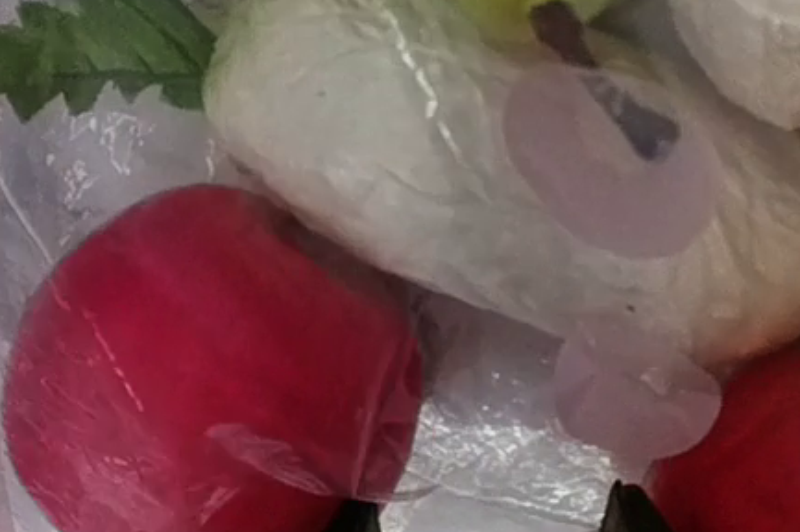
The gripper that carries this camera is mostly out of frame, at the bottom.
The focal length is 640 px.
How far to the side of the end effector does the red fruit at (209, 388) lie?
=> 3.8cm to the left.
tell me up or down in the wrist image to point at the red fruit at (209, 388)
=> Up.
